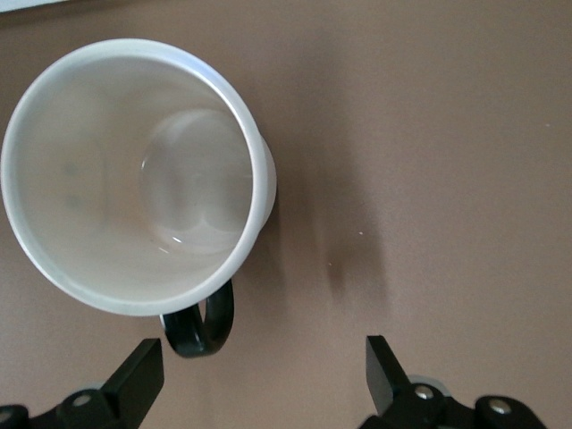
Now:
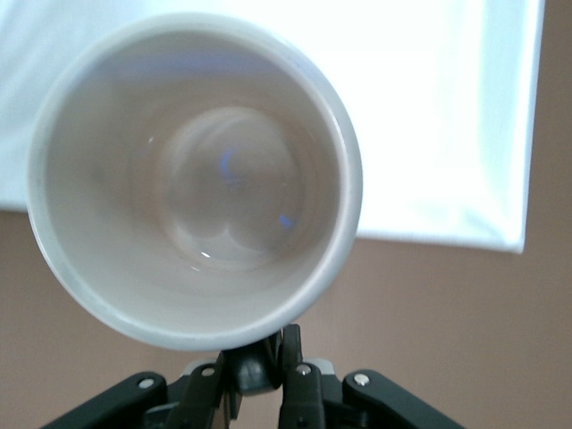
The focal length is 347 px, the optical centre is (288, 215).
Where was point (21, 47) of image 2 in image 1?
out of view
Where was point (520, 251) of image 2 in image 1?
out of view
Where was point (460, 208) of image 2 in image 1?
out of view
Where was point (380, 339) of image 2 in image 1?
[479, 92]
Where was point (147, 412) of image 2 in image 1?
on the gripper
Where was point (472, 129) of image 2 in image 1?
out of view
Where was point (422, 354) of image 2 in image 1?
[540, 99]
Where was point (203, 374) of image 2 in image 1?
on the gripper
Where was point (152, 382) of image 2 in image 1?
on the gripper
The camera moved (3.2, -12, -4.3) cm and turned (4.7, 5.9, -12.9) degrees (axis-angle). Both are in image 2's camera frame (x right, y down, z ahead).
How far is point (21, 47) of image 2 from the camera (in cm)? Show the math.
In image 1: out of view, so can't triangulate
Depth ≈ 23.7 cm
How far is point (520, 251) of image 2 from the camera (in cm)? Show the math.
In image 1: out of view, so can't triangulate
Depth ≈ 25.3 cm
